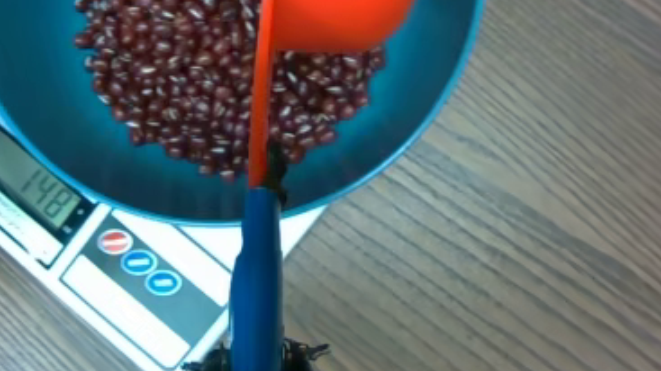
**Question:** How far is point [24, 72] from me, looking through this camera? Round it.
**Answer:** Roughly 19 cm.

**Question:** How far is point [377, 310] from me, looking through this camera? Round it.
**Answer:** Roughly 28 cm.

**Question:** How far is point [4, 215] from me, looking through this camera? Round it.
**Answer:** Roughly 25 cm.

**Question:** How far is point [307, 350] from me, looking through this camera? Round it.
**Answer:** Roughly 27 cm.

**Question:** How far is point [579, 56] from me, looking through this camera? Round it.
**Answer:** Roughly 29 cm.

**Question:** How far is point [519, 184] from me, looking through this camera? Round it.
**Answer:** Roughly 28 cm.

